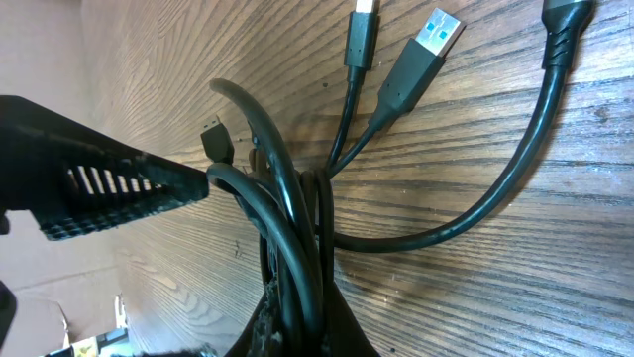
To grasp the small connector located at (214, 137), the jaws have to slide left.
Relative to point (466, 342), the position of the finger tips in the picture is higher.
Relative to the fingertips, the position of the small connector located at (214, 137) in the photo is higher.
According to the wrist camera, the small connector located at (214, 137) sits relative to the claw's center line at 0.5 in up.
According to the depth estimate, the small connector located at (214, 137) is 7.6 in from the camera.
